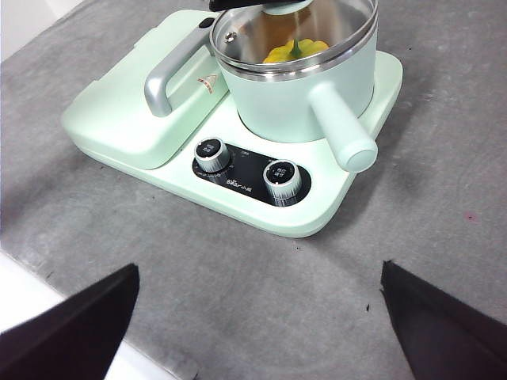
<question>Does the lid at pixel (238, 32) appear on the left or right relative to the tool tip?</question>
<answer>left</answer>
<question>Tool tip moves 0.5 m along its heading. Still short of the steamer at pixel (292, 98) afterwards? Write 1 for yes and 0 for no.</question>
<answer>0</answer>
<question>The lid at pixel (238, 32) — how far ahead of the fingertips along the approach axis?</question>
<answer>approximately 30.1 cm</answer>
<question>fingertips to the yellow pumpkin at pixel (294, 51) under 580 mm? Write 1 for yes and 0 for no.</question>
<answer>1</answer>
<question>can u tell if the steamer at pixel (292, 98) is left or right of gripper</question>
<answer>right</answer>
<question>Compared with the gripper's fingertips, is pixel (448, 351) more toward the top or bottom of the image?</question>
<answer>bottom</answer>
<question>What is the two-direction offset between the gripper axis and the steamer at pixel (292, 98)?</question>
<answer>right by 2.9 cm, then up by 3.2 cm</answer>
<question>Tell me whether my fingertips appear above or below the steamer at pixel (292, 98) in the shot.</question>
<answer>below</answer>
